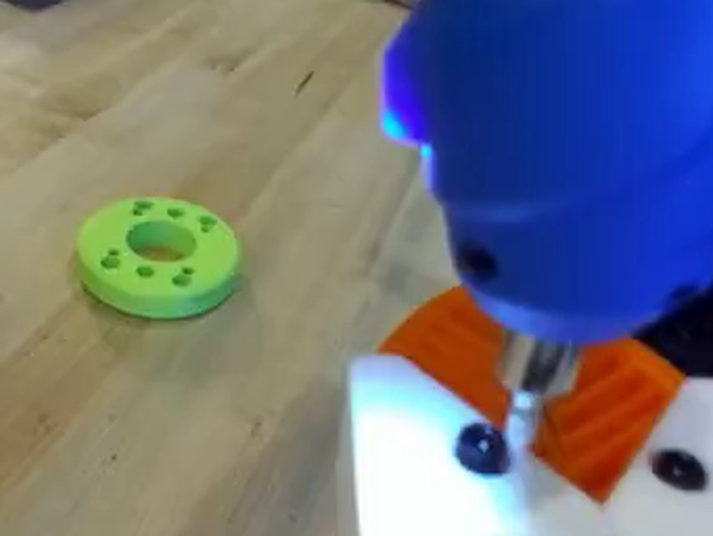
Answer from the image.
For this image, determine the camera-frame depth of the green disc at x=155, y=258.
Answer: 423 mm
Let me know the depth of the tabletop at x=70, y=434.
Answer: 325 mm
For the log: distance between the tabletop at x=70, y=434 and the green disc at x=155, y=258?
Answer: 125 mm
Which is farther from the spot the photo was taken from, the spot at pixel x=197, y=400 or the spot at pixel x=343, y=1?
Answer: The spot at pixel x=343, y=1
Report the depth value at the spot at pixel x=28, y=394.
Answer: 336 mm
